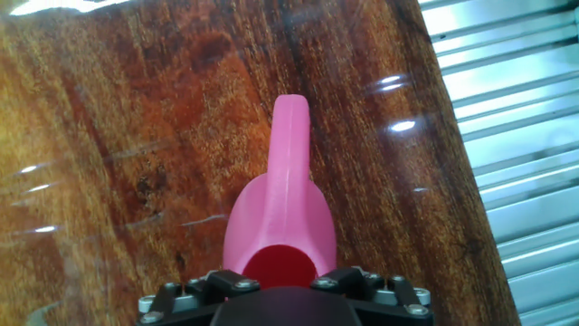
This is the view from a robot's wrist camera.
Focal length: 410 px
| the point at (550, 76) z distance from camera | 48 centimeters |
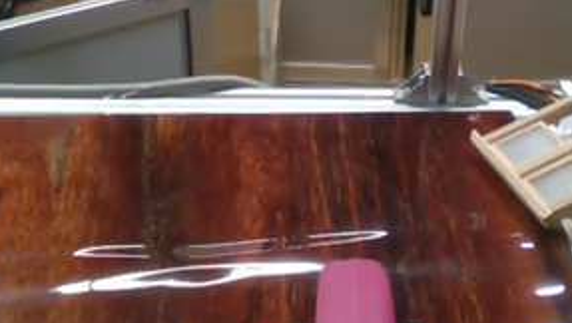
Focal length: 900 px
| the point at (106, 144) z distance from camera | 87 centimeters |
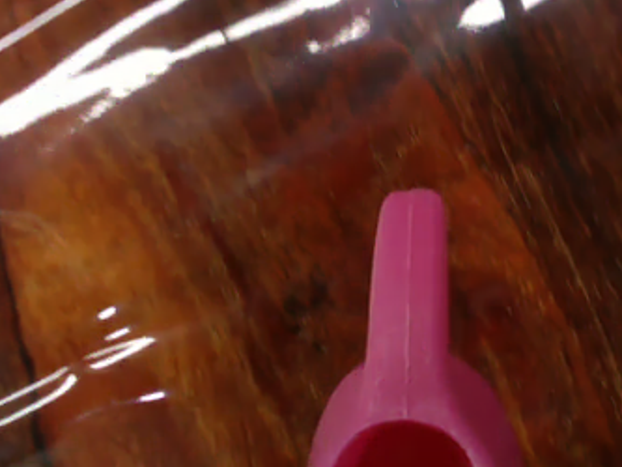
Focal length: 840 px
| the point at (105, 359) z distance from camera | 59 centimeters |
